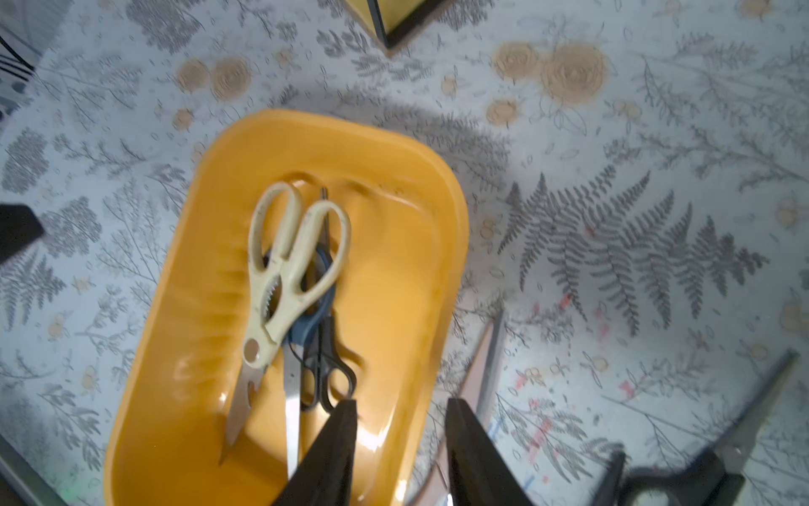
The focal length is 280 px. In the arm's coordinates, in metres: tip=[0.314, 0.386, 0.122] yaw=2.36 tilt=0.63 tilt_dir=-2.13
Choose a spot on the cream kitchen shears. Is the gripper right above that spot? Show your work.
Cream kitchen shears: at (280, 280)
Where the gripper would land: (415, 381)
Offset right in the image ≈ -0.101 m
Offset up in the image ≈ 0.046 m
Image right, in the arm's axes = (cos(yaw), sin(yaw)) = (cos(2.36), sin(2.36)) = (-0.710, 0.704)
Image up, in the arm's axes = (-sin(yaw), cos(yaw)) = (-0.704, -0.710)
Move = offset right × image right + offset up × image up = -0.101 × (-0.710, 0.704) + 0.046 × (-0.704, -0.710) = (0.039, -0.104) m
Goal = tip + move = (0.314, 0.386) + (0.039, -0.104) = (0.353, 0.282) m
Distance to move = √(0.039² + (-0.104)²) = 0.111 m
Lined up (within 0.02 m)? 0.111 ≥ 0.02, so no
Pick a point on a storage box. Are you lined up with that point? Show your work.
Storage box: at (330, 125)
Where the gripper would land: (415, 381)
Offset right in the image ≈ -0.047 m
Offset up in the image ≈ 0.124 m
Image right, in the arm's axes = (cos(yaw), sin(yaw)) = (cos(2.36), sin(2.36)) = (-0.710, 0.704)
Image up, in the arm's axes = (-sin(yaw), cos(yaw)) = (-0.704, -0.710)
Move = offset right × image right + offset up × image up = -0.047 × (-0.710, 0.704) + 0.124 × (-0.704, -0.710) = (-0.054, -0.121) m
Goal = tip + move = (0.314, 0.386) + (-0.054, -0.121) = (0.260, 0.265) m
Distance to move = √((-0.054)² + (-0.121)²) = 0.133 m
Lined up (within 0.02 m)? 0.133 ≥ 0.02, so no
